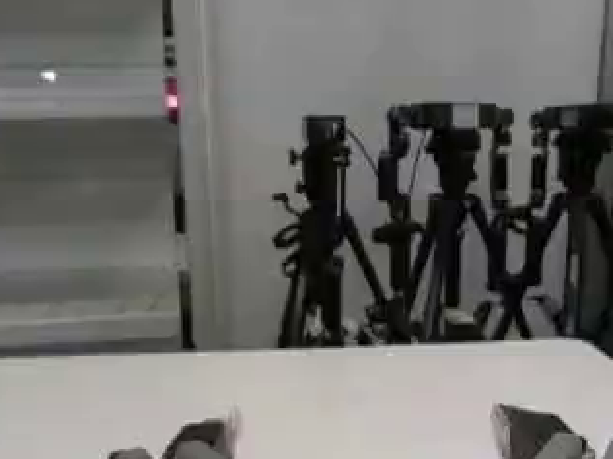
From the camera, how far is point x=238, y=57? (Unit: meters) 1.618 m
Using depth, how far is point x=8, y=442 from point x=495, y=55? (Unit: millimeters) 1519 mm
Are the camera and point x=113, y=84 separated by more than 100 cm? yep
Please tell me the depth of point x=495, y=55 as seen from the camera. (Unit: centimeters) 169.5 cm
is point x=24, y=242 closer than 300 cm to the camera yep
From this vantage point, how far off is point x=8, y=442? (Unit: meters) 0.518 m
